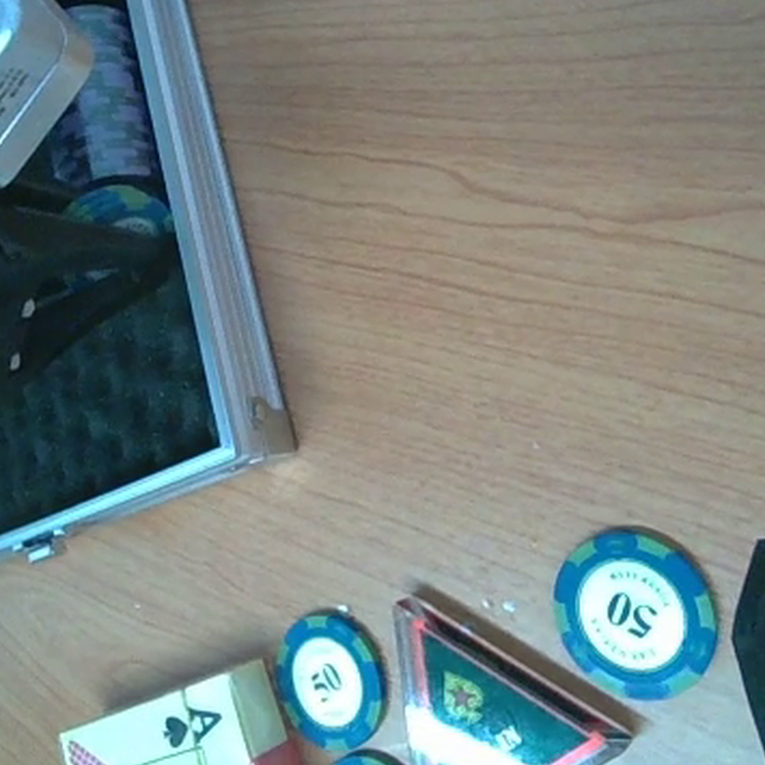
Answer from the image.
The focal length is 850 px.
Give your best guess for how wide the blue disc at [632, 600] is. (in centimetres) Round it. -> 4 centimetres
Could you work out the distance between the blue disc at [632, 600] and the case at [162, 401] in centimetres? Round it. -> 16 centimetres or so.
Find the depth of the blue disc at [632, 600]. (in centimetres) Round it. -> 21 centimetres or so.
